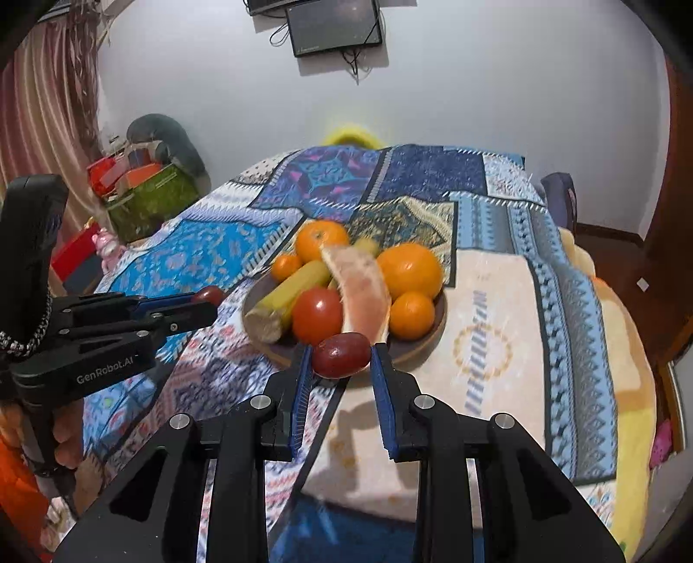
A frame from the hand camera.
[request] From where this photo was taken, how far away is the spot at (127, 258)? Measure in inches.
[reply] Its depth is about 13.9 in.
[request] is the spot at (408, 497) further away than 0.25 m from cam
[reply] No
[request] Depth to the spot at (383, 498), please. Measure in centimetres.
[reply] About 13.0 cm.
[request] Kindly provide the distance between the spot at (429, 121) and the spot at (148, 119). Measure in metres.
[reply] approx 1.527 m
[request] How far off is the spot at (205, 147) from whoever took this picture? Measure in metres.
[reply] I'd estimate 1.269 m.
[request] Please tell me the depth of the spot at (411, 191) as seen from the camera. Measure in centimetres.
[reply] It's roughly 39.8 cm from the lens.
